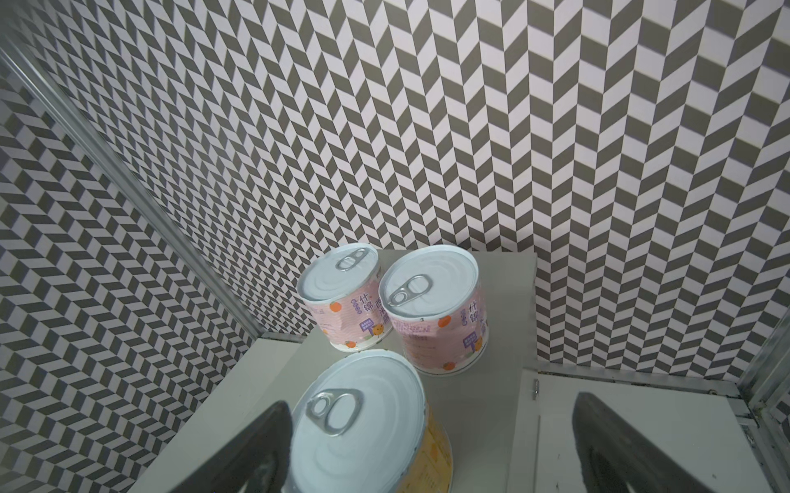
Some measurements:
Quick check: width of the pink-labelled can at (429, 291)? roughly 0.065 metres
So how far away from us is the pink-labelled can at (429, 291) in this picture? roughly 0.193 metres
